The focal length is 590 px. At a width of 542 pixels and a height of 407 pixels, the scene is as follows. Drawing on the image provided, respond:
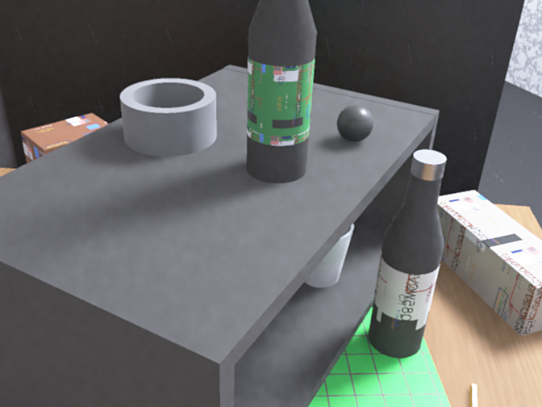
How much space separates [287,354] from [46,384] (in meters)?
0.24

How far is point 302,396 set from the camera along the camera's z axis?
0.58m

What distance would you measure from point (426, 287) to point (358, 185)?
130 millimetres

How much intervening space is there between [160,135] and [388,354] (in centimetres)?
34.0

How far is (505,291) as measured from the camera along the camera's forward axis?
706 millimetres

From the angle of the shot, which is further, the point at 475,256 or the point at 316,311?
the point at 475,256

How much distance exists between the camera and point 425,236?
57.9cm

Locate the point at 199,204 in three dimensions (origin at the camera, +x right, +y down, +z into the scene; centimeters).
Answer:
(-6.4, 0.1, 53.3)

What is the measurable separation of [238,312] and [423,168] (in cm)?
24.1

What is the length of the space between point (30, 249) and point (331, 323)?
0.35 meters

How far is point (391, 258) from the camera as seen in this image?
59.9cm

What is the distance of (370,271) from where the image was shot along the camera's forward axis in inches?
29.93

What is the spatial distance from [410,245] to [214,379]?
0.901 ft

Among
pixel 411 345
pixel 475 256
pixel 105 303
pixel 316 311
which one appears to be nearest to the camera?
pixel 105 303

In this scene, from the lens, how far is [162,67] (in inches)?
46.95

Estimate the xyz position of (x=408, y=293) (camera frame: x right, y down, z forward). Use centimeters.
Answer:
(14.0, 9.1, 60.7)

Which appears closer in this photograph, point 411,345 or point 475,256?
point 411,345

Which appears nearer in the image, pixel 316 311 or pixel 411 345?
pixel 411 345

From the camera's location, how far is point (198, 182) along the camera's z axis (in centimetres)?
56.8

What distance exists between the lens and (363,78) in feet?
3.84

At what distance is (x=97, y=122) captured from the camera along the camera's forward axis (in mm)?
784

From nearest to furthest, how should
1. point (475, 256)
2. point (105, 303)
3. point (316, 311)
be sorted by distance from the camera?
point (105, 303)
point (316, 311)
point (475, 256)

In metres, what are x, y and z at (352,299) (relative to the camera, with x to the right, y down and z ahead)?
(0.098, 0.114, 0.713)
